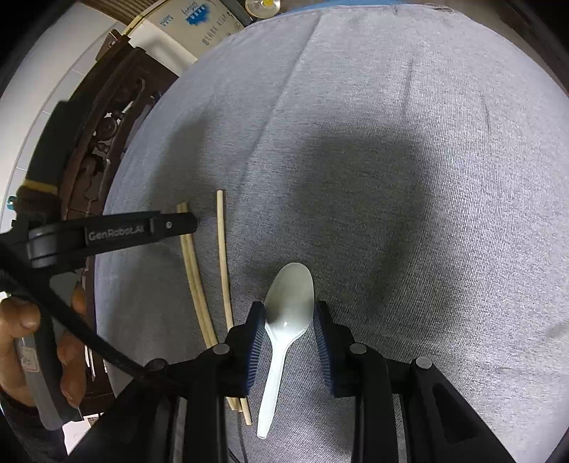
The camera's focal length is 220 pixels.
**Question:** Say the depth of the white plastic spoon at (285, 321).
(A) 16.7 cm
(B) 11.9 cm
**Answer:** B

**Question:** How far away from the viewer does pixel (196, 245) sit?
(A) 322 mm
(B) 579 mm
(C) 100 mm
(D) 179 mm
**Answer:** D

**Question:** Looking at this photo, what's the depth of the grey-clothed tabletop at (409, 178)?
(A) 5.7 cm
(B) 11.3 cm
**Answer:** B

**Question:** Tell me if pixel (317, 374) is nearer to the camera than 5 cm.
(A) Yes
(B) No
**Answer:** B

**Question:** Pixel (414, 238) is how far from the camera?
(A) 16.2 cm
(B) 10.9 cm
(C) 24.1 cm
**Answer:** B

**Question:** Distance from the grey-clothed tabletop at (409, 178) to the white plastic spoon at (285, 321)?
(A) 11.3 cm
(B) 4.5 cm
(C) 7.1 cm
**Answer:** A

